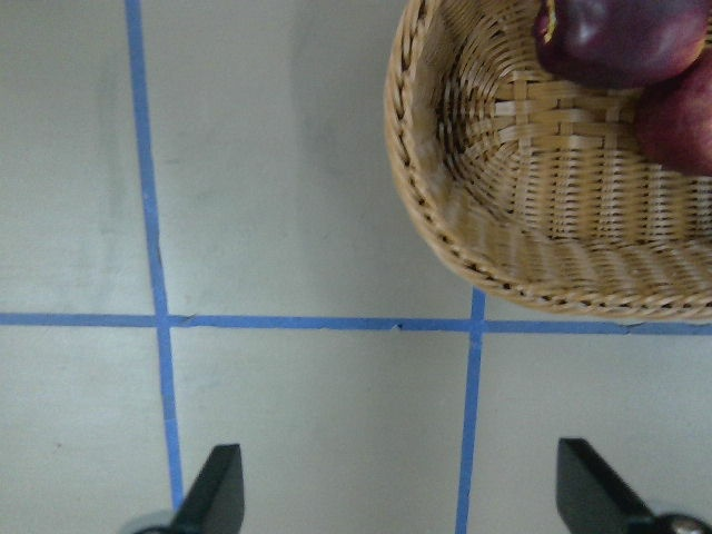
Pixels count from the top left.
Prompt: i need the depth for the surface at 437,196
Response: Looks like 30.7 cm.

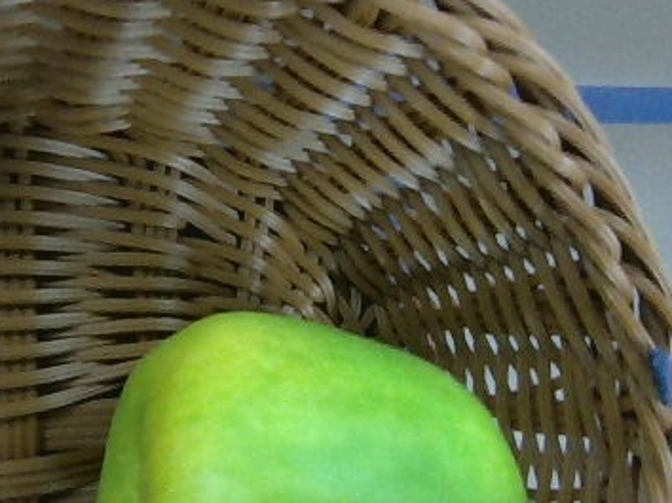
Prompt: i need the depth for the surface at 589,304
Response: Looks like 18.2 cm.

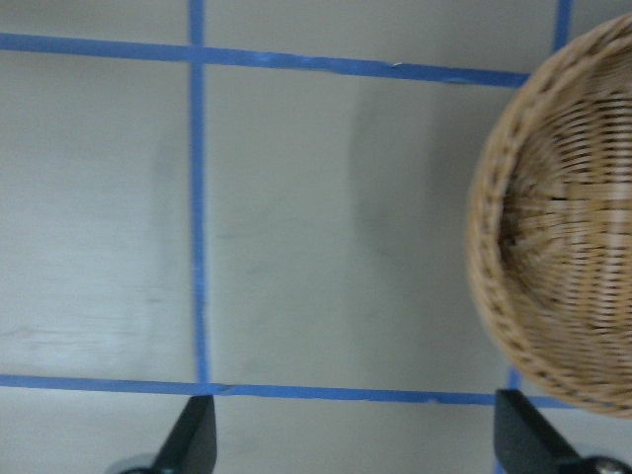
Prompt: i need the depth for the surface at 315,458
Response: Looks like 36.4 cm.

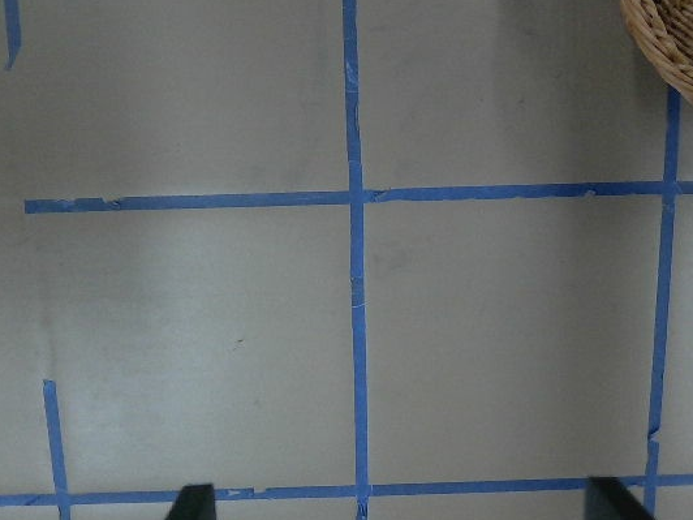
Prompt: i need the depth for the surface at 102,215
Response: Looks like 45.8 cm.

